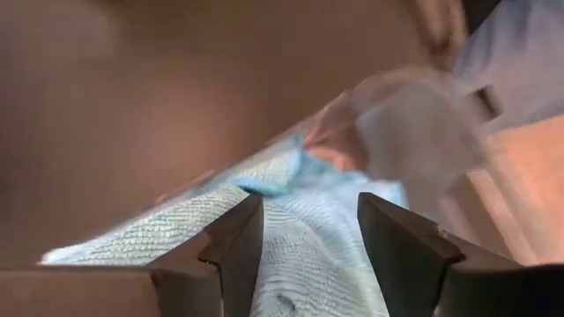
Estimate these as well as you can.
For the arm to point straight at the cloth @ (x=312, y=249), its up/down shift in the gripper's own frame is 1.5 centimetres down.
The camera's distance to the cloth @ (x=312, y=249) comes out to 11.2 centimetres.
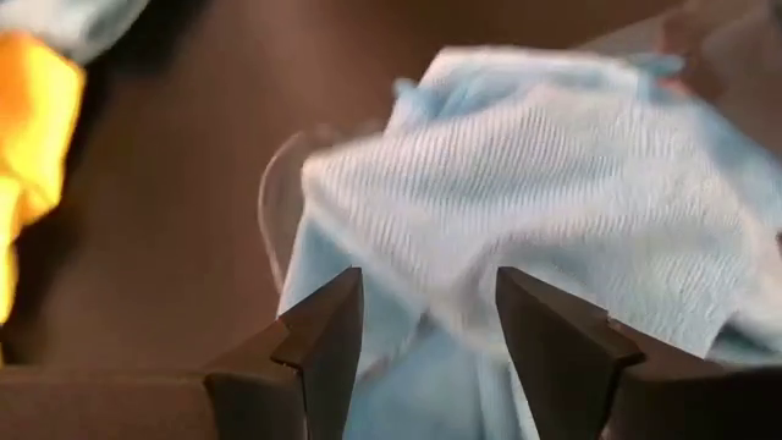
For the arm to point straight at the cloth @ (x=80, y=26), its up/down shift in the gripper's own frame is 8.7 centimetres up.
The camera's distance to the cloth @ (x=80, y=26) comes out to 23.4 centimetres.
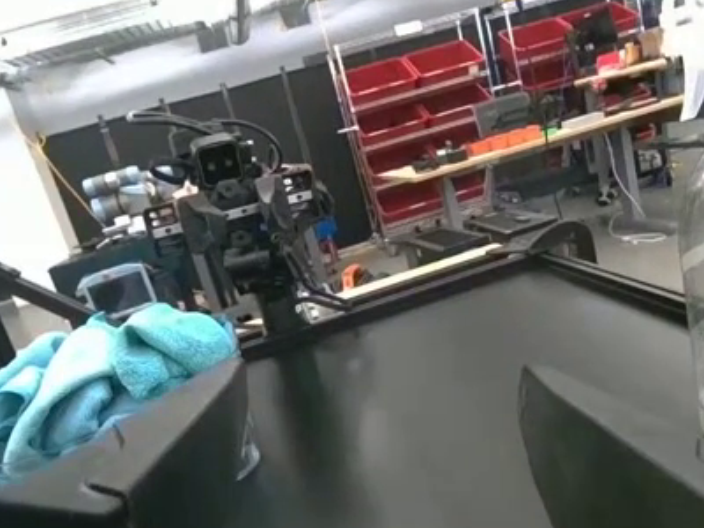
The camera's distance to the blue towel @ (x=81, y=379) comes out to 43.5 centimetres.
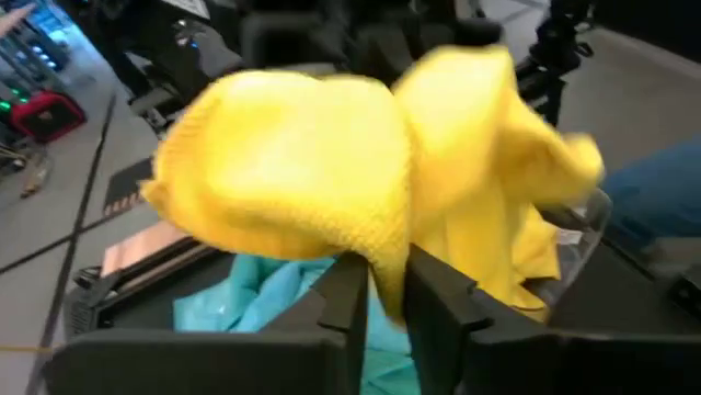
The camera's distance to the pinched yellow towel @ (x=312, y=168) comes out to 11.0 centimetres.
